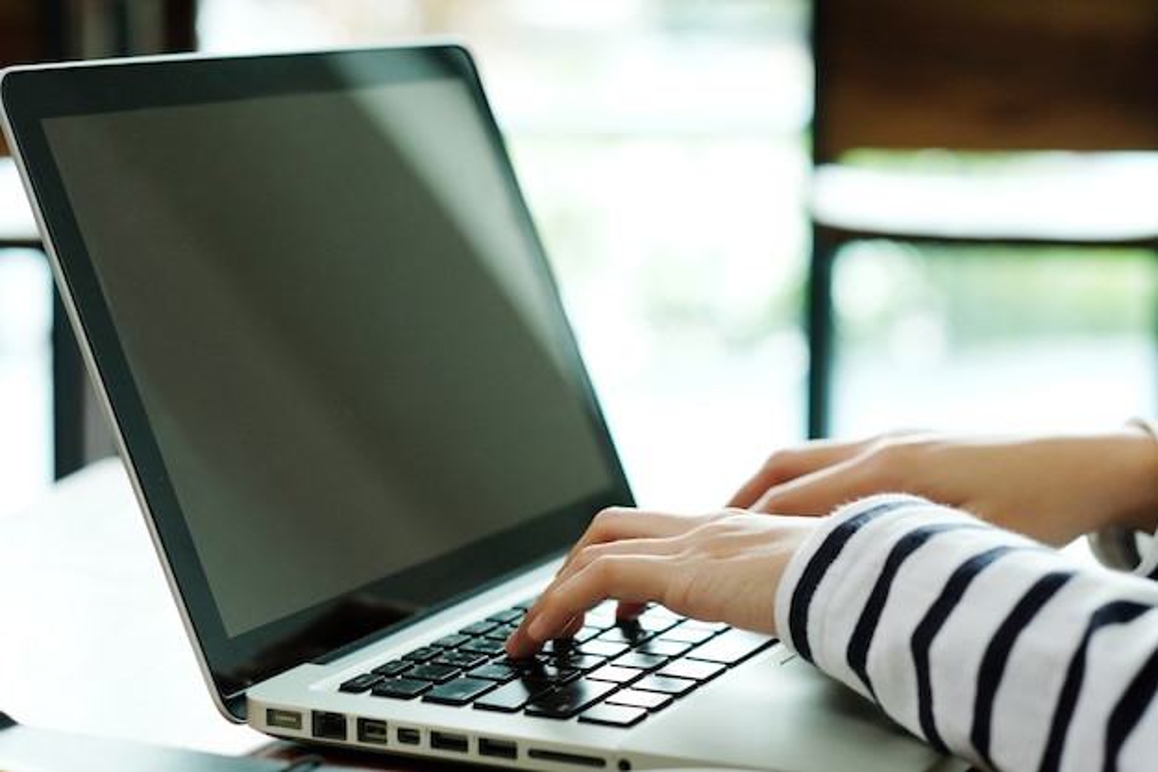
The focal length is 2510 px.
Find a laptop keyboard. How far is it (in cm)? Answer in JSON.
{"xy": [566, 669], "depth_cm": 82.4}
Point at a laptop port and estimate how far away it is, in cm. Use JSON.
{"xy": [566, 758], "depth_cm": 75.6}
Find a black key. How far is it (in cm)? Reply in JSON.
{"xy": [568, 698], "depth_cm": 79.0}
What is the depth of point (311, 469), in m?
0.887
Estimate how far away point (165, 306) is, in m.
0.850
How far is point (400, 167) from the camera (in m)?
0.982
